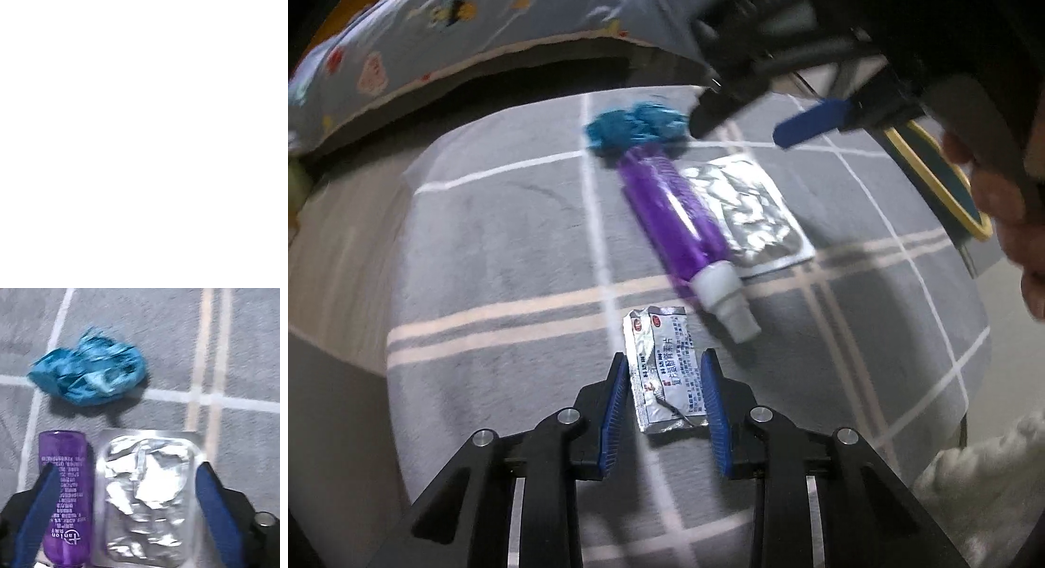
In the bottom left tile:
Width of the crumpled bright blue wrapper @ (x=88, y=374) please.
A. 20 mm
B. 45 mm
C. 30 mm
B
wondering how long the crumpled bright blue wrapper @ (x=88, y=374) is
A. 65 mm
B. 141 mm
A
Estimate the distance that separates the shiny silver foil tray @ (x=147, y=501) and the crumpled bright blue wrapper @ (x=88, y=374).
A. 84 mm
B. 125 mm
A
